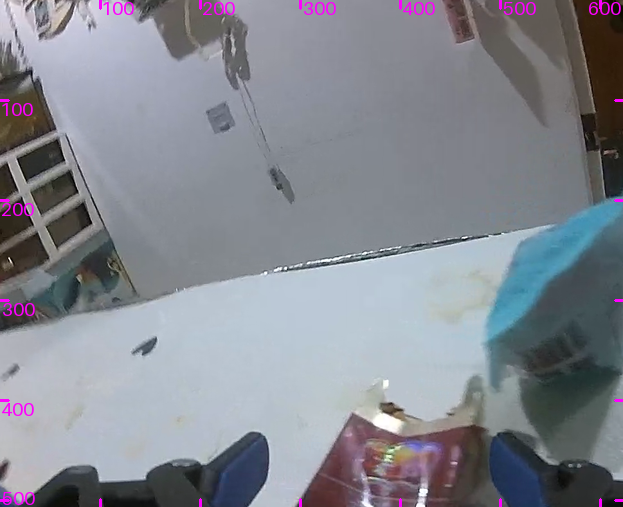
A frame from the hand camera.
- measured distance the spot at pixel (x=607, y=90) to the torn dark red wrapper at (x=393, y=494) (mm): 2970
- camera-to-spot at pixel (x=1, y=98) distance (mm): 981
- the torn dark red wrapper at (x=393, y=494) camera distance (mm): 142
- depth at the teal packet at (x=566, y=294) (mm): 156
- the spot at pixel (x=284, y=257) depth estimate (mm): 1081
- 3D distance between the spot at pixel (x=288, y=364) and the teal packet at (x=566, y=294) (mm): 179
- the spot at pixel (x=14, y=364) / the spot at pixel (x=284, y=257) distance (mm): 659
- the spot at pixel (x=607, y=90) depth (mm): 2335
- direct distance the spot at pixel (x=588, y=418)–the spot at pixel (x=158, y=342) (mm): 341
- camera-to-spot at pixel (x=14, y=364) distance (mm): 523
